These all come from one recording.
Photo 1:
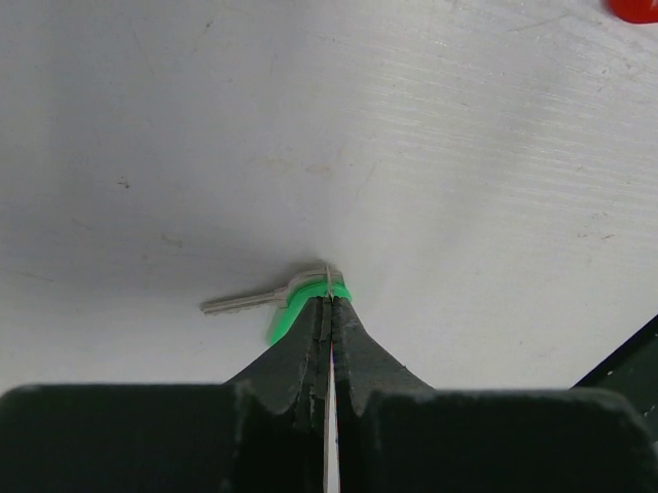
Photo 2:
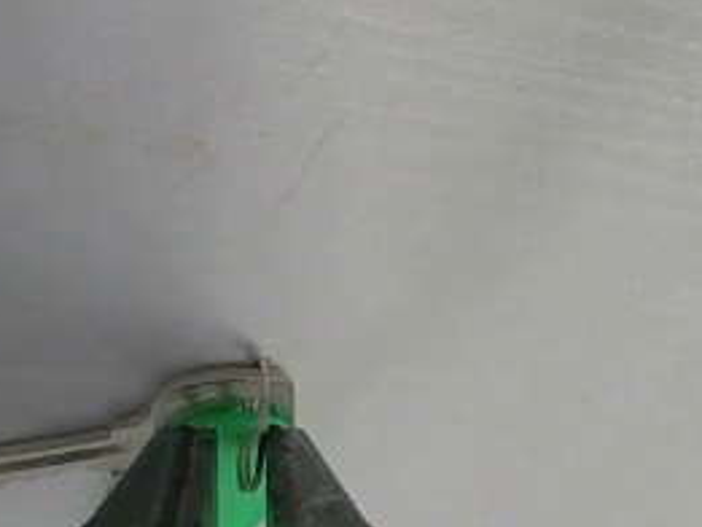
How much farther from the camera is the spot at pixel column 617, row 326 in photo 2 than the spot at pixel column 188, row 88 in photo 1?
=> 5.9cm
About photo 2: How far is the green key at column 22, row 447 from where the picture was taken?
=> 15.1cm
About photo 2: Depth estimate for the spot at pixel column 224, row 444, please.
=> 15.3cm
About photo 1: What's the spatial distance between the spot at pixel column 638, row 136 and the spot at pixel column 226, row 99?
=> 12.5cm
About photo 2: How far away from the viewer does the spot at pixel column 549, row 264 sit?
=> 15.3cm
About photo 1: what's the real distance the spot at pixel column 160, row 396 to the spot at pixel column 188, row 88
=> 9.1cm
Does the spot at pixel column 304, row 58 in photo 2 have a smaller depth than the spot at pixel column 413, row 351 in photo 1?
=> Yes
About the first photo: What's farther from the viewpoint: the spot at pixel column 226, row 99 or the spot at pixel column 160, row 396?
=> The spot at pixel column 226, row 99
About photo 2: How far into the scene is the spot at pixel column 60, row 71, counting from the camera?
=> 11.5cm
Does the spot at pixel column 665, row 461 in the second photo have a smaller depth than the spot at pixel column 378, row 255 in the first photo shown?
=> No
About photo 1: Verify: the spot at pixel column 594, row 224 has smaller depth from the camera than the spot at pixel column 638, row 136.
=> No
